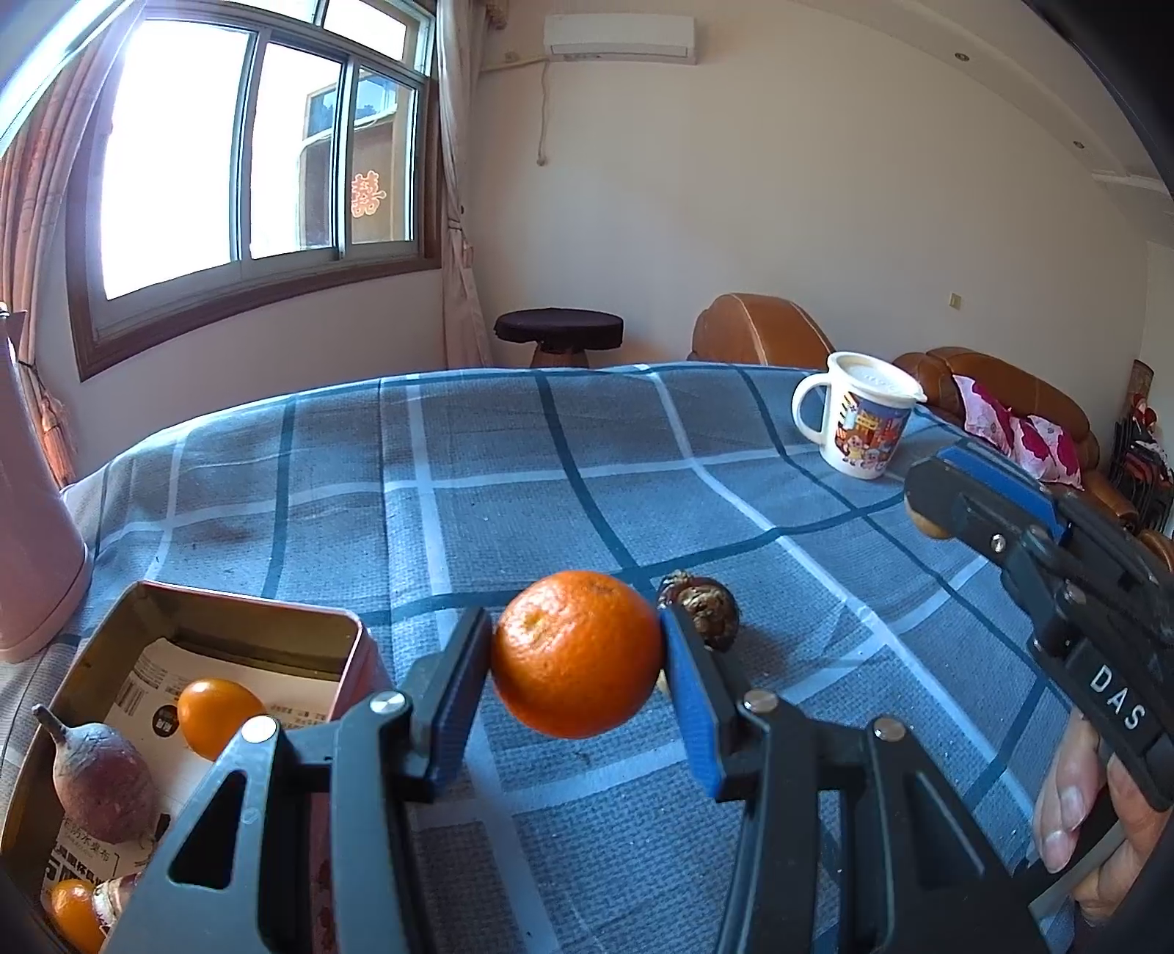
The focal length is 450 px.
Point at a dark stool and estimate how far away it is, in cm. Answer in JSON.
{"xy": [560, 329], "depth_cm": 184.4}
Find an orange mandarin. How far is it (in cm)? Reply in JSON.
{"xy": [578, 654], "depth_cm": 10.0}
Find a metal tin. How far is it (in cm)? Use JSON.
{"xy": [221, 632], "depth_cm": 15.9}
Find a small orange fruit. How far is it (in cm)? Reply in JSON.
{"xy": [217, 716], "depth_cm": 11.5}
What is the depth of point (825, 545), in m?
0.268
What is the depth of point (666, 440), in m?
0.363
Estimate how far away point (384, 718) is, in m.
0.070
